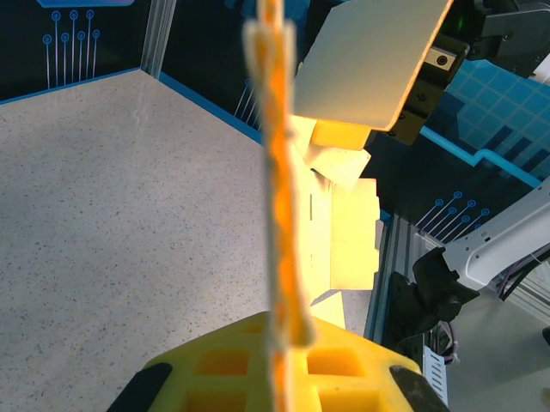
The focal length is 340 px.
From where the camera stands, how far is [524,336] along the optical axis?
2.314 ft

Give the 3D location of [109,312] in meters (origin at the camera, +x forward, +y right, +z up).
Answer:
(0.392, -0.195, -0.127)

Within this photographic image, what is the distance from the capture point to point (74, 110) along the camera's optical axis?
61.5 centimetres

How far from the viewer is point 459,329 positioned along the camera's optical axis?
63.4 centimetres

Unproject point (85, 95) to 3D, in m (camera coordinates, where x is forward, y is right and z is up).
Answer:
(0.658, -0.376, 0.218)

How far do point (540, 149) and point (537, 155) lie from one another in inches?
0.52

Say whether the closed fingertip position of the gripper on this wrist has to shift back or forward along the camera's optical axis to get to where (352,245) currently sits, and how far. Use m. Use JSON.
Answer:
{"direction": "forward", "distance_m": 0.181}

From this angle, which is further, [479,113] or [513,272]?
[513,272]

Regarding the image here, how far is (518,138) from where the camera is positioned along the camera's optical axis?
25.99 inches

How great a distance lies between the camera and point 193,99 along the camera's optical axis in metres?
0.842

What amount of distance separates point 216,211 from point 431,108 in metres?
0.426

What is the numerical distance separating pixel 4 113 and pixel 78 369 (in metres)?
0.443

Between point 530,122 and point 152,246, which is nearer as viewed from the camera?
point 152,246

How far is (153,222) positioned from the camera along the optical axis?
1.676 feet

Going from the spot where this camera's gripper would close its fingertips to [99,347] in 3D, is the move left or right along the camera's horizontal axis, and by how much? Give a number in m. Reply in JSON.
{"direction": "left", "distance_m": 0.193}

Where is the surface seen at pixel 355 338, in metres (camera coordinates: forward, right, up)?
(0.073, 0.018, -0.029)

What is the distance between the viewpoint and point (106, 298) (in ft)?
1.319

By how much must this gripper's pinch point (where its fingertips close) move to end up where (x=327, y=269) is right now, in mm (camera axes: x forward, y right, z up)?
(176, 41, -17)

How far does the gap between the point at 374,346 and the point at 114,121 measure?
68.6 centimetres

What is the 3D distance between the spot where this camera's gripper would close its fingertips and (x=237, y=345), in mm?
25

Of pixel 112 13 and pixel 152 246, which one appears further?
pixel 112 13

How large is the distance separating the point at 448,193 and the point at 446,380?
16.06 inches

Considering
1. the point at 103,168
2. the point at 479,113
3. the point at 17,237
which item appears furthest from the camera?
the point at 479,113

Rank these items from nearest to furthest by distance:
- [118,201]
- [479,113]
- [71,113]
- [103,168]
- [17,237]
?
[17,237] < [118,201] < [103,168] < [71,113] < [479,113]

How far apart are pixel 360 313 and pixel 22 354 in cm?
45.4

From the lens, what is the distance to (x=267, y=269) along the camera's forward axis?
0.537 m

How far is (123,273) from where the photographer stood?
434 mm
